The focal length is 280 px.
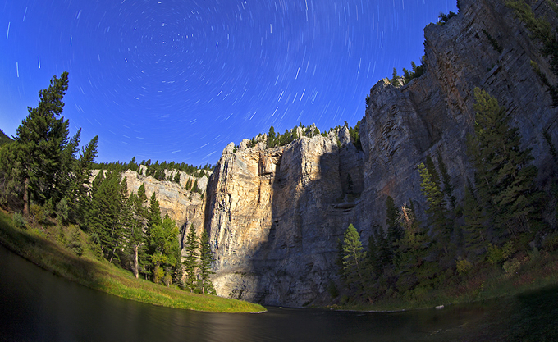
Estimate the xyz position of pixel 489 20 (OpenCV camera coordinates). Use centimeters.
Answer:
(2975, -2123, 3941)

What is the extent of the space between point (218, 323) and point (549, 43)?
1415 inches

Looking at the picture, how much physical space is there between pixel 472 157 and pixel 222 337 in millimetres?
40697

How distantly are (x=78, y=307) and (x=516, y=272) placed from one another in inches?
1121

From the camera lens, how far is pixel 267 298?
68.1 m

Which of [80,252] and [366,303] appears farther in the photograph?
[366,303]

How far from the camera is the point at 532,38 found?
2681cm

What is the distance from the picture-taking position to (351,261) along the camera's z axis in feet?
159

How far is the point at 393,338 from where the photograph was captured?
13375 millimetres

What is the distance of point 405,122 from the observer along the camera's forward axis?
57438 millimetres

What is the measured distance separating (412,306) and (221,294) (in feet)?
169

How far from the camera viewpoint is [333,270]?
62.6m

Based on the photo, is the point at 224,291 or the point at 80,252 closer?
the point at 80,252

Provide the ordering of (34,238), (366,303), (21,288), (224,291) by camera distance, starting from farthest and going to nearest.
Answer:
(224,291), (366,303), (34,238), (21,288)

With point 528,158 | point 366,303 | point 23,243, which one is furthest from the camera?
point 366,303

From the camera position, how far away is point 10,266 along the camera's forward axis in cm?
1317

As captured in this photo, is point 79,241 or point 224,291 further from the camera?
point 224,291

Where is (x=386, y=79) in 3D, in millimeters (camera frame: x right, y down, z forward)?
(26528, -22564, 69062)

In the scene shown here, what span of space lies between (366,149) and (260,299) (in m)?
46.0

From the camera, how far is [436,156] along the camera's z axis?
1922 inches

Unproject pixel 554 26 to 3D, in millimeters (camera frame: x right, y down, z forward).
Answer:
(25984, -13631, 26312)

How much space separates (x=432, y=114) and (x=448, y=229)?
31.8 meters

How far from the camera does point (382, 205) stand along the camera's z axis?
59125 millimetres
